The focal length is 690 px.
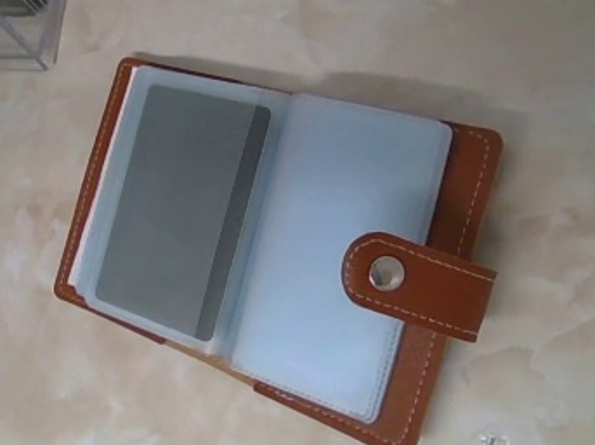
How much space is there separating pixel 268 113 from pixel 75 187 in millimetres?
101

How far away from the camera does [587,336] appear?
7.99 inches

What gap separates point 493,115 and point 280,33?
0.09 metres

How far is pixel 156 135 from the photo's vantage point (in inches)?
10.09

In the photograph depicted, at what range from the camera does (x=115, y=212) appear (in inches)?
10.34

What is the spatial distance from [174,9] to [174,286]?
0.11m

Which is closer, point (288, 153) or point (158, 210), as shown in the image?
point (288, 153)

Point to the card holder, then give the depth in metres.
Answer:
[280,251], 0.229 metres

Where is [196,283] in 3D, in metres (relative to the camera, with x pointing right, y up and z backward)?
(-0.036, -0.022, -0.244)

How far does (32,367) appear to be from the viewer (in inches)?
11.36

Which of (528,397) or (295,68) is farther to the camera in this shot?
(295,68)

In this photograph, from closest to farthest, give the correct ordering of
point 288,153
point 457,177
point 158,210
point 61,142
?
point 457,177 < point 288,153 < point 158,210 < point 61,142

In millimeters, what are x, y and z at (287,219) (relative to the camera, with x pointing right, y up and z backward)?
(-4, 1, -229)

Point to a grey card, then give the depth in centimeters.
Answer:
(179,208), 24.9 centimeters

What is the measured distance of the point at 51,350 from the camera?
285mm

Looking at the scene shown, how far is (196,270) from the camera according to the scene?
244mm

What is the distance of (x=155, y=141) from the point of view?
256 millimetres

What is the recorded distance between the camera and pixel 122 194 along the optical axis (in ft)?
0.85

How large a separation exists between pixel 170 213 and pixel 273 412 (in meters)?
0.08
